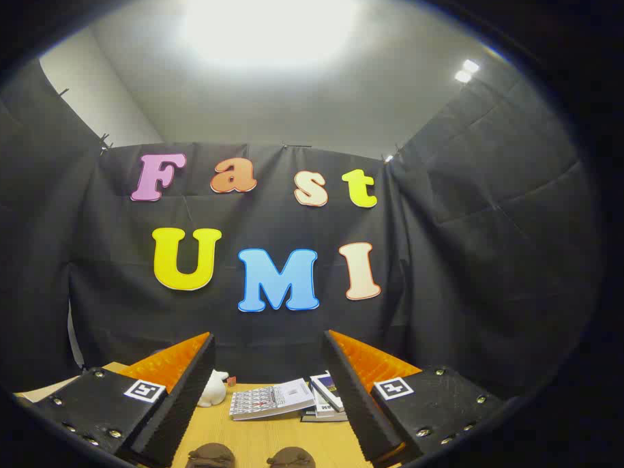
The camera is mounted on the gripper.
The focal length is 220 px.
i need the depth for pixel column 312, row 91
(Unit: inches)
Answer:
75.9 in
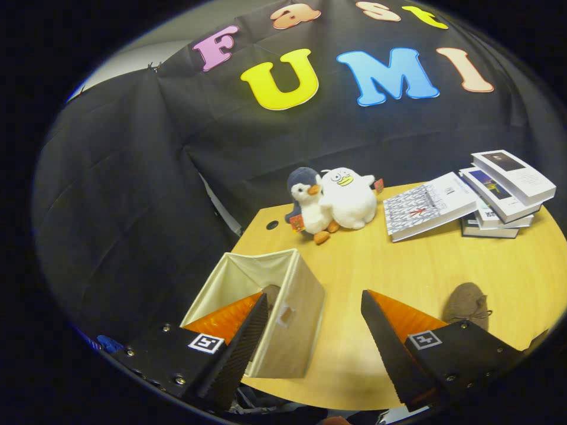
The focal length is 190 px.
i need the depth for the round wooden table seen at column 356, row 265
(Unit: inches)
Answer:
17.1 in
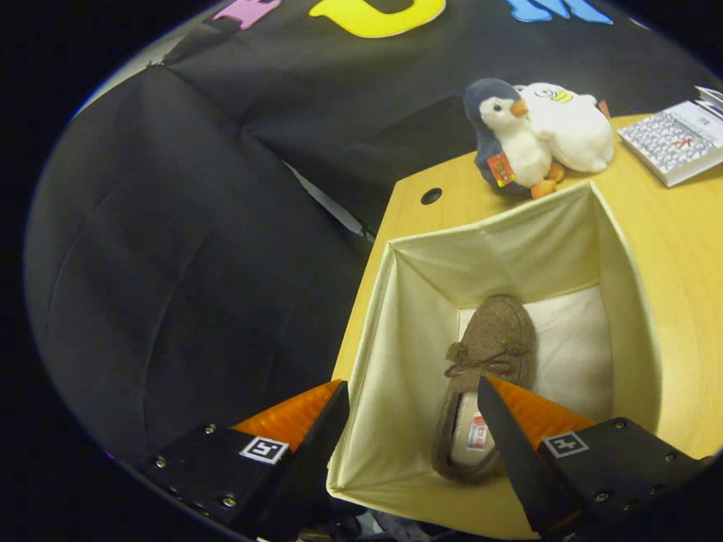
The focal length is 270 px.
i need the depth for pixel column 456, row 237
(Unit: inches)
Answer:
8.3 in
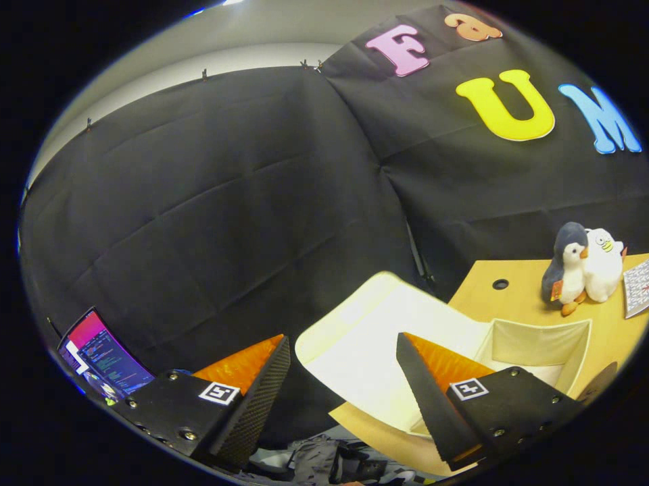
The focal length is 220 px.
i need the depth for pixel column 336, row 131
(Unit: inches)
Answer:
33.4 in
